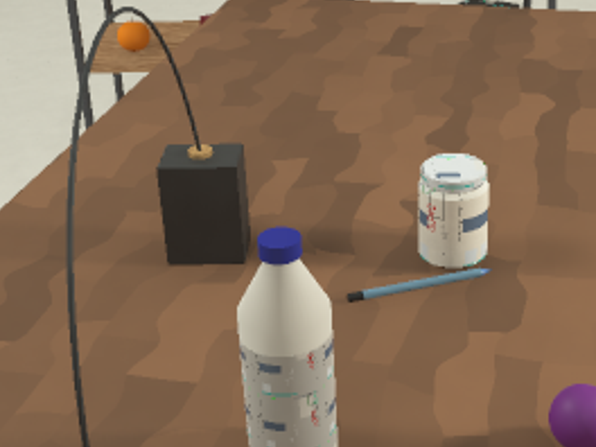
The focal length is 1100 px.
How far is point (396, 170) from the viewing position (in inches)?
50.25

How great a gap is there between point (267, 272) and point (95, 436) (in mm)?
226

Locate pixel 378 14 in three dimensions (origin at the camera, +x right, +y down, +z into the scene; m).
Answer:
(0.130, -0.342, 1.791)

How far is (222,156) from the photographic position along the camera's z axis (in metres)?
1.073

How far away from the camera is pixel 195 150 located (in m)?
1.078

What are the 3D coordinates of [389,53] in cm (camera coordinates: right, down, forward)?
(13.5, -25.4, 162.7)

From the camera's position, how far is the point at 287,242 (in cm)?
75.8

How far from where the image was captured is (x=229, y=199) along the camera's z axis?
1.073 m

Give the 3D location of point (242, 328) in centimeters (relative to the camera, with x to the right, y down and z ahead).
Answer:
(-3.8, 7.3, 78.1)

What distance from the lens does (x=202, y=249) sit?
1102mm

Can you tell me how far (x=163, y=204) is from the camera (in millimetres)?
1081

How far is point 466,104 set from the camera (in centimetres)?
143.9

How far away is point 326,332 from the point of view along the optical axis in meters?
0.783
